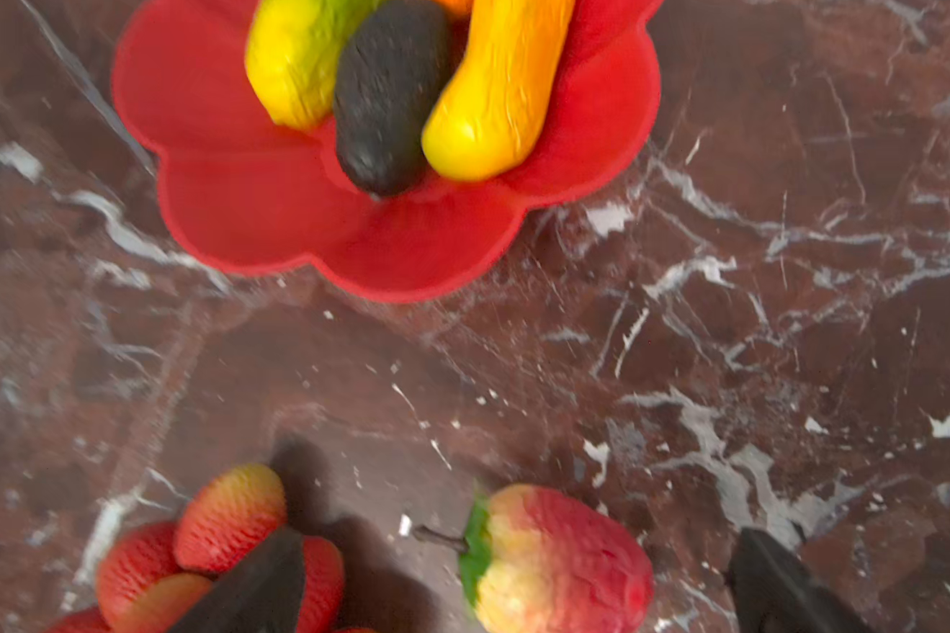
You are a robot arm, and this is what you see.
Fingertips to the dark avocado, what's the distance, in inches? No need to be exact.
about 7 inches
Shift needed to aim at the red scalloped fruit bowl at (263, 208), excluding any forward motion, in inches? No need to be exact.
4 inches to the left, then 0 inches up
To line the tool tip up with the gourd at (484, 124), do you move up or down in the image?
up
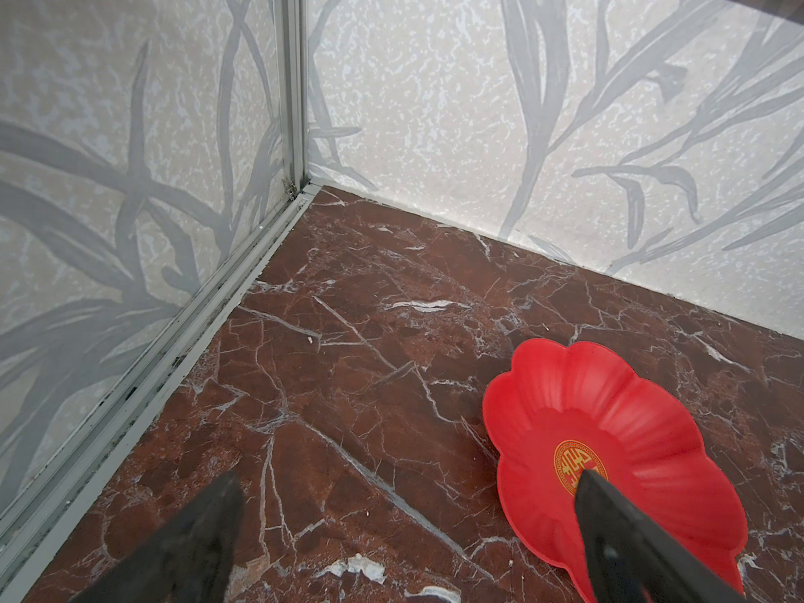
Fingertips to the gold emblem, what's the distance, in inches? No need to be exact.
about 14 inches
